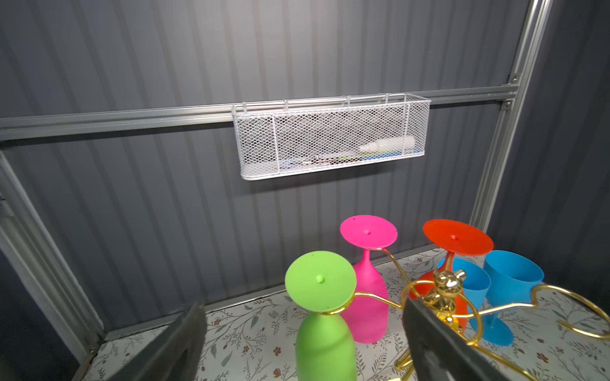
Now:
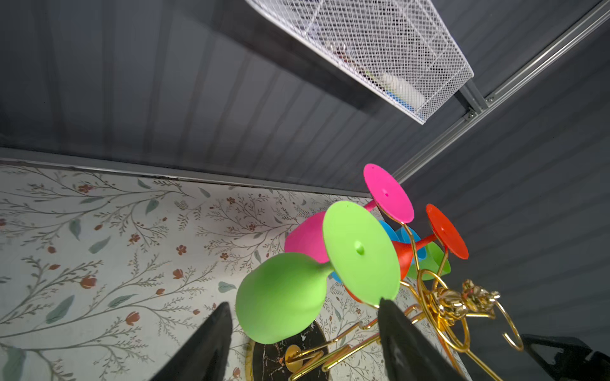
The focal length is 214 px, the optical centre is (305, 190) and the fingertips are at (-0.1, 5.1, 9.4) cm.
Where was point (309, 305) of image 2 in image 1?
[325, 346]
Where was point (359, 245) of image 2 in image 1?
[321, 278]
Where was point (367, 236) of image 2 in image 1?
[328, 269]
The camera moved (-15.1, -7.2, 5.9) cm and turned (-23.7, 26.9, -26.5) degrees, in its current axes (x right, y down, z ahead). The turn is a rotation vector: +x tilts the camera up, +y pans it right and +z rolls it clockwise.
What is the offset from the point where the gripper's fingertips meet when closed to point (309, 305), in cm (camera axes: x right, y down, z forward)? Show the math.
In image 1: (325, 346)
Lens distortion: small
Corrected for the turn = (325, 346) rotated by (23.7, -26.9, 26.5) degrees = (178, 220)
Disparity in x = 178 - 309 = -131 px
Pixels from centre = 178 - 305 = -127 px
Depth = (focal length * move right - pixels from centre * move ahead) / disparity = (214 * (-15.1) - (-127) * 5.9) / (-131) = (-3231.4 - (-749.3)) / (-131) = -2482.1 / (-131) = 18.9 cm
Right of the camera ≈ 0.4 cm
Down from the camera ≈ 9.5 cm
Offset = (right, down, depth) - fingertips = (0.4, 9.5, 18.9) - (-0.1, 5.1, 9.4) = (0.5, 4.4, 9.5) cm
Is that point where the fingertips would close? no
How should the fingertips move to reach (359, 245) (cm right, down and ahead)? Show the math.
In image 1: (321, 278)
Lens distortion: small
Corrected for the turn = (321, 278) rotated by (23.7, -26.9, 26.5) degrees = (198, 164)
Disparity in x = 198 - 359 = -161 px
Pixels from centre = 198 - 305 = -107 px
Depth = (focal length * move right - pixels from centre * move ahead) / disparity = (214 * (-15.1) - (-107) * 5.9) / (-161) = (-3231.4 - (-631.3)) / (-161) = -2600.1 / (-161) = 16.1 cm
Right of the camera ≈ 4.1 cm
Down from the camera ≈ 3.9 cm
Offset = (right, down, depth) - fingertips = (4.1, 3.9, 16.1) - (-0.1, 5.1, 9.4) = (4.2, -1.2, 6.7) cm
Is that point where the fingertips would close? no
